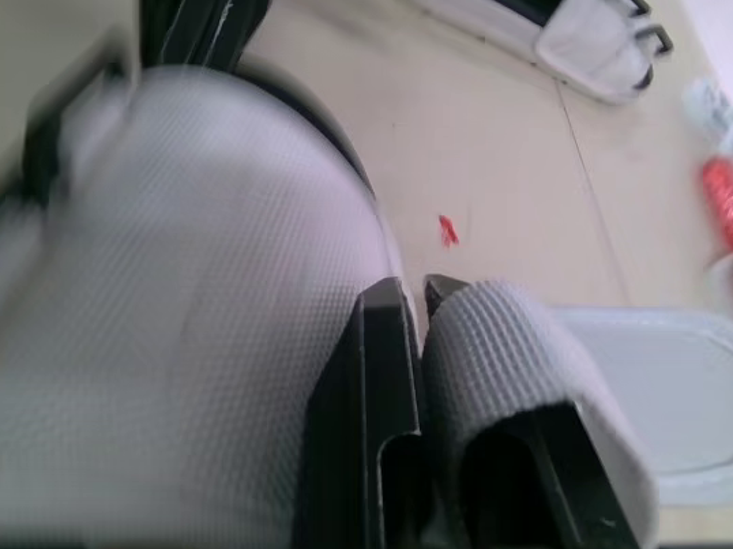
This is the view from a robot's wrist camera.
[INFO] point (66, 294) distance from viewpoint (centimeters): 8
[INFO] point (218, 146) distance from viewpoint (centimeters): 10
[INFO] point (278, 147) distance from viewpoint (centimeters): 12
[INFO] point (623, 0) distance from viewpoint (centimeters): 30
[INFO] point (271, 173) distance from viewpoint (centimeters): 11
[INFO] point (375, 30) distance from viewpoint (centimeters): 23
